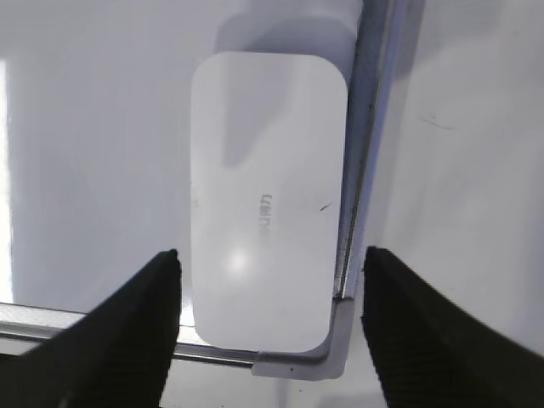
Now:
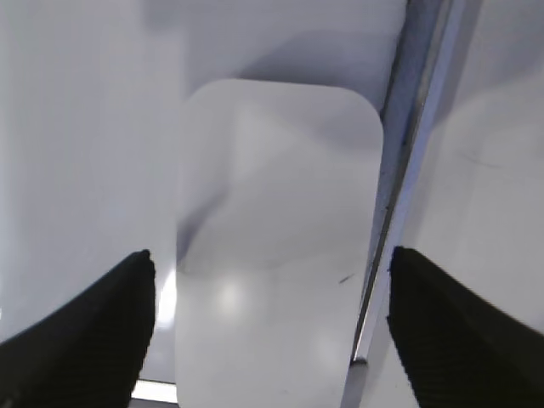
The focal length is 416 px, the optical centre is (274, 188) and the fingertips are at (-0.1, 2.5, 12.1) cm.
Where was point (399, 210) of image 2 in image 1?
[369, 165]
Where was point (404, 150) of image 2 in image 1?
[370, 112]
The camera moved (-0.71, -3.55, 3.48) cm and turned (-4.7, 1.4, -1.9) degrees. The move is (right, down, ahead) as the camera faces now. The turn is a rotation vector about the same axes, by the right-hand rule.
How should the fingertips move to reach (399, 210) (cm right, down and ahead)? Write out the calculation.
Match in image 1: (369, 165)
Lens distortion: small
Without the rotation = (369, 165) rotated by (4.7, -1.4, 1.9) degrees = (360, 134)
Parallax in y = 134 − 210 = -76 px
Pixels from centre = 134 − 188 = -54 px
Depth = (focal length × move down − pixels from centre × move ahead) ÷ parallax = (416 × (-3.55) − (-54) × 3.48) ÷ (-76) = (-1476.8 − (-187.92)) ÷ (-76) = -1288.88 ÷ (-76) = 17.0 cm
Right of the camera = (x − centre x) × depth ÷ focal length = (399 − 274) × 17.0 ÷ 416 = 5.1 cm
Down from the camera = (y − centre y) × depth ÷ focal length = (210 − 188) × 17.0 ÷ 416 = 0.9 cm
Offset = (right, down, depth) − fingertips = (5.1, 0.9, 17.0) − (-0.1, 2.5, 12.1) = (5.2, -1.6, 4.9) cm
Would closing now pinch that exact spot? no
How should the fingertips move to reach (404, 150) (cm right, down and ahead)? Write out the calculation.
Match in image 1: (370, 112)
Lens distortion: small
Without the rotation = (370, 112) rotated by (4.7, -1.4, 1.9) degrees = (364, 80)
Parallax in y = 80 − 150 = -70 px
Pixels from centre = 80 − 188 = -108 px
Depth = (focal length × move down − pixels from centre × move ahead) ÷ parallax = (416 × (-3.55) − (-108) × 3.48) ÷ (-70) = (-1476.8 − (-375.84)) ÷ (-70) = -1100.96 ÷ (-70) = 15.7 cm
Right of the camera = (x − centre x) × depth ÷ focal length = (404 − 274) × 15.7 ÷ 416 = 4.9 cm
Down from the camera = (y − centre y) × depth ÷ focal length = (150 − 188) × 15.7 ÷ 416 = -1.4 cm
Offset = (right, down, depth) − fingertips = (4.9, -1.4, 15.7) − (-0.1, 2.5, 12.1) = (5.0, -3.9, 3.6) cm
Would closing now pinch that exact spot? no
